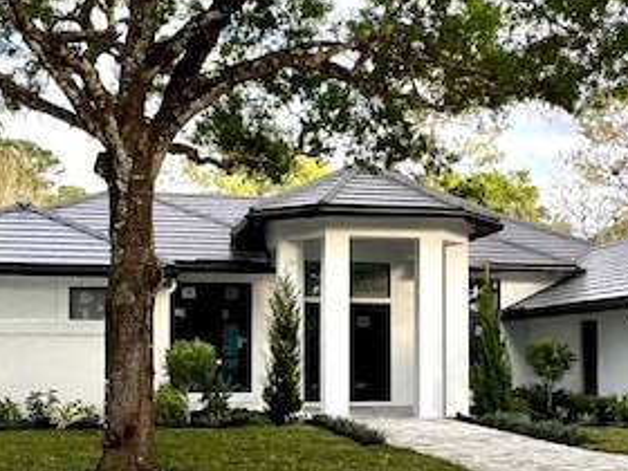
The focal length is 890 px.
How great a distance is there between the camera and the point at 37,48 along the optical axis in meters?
8.41

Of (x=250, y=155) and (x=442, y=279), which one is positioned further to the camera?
(x=442, y=279)

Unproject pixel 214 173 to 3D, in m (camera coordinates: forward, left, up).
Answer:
(41.18, 4.44, 2.69)

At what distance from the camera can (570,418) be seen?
1669cm

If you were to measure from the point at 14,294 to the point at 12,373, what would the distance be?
2.68 metres

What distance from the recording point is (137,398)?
332 inches

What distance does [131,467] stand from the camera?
8.37 metres

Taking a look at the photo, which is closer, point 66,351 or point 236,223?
point 66,351

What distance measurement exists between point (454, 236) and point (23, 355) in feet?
26.6

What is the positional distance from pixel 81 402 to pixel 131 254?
7568mm

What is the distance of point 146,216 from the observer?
8616 mm

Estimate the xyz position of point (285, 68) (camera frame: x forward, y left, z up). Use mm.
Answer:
(9249, 265, 1661)

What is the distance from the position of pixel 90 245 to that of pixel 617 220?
2320 cm

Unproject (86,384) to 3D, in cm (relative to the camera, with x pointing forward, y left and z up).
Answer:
(1528, 385, -256)

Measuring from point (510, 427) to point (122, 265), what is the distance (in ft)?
28.1

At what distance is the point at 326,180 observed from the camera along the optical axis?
19.0m

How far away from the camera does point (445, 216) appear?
1657 cm

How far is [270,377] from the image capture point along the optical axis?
15.9 m

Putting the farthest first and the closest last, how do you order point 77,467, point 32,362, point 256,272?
1. point 256,272
2. point 32,362
3. point 77,467

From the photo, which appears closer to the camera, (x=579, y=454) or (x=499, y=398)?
(x=579, y=454)

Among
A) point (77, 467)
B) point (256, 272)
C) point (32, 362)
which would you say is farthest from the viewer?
point (256, 272)

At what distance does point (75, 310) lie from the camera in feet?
58.1

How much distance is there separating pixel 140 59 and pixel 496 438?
8059 mm
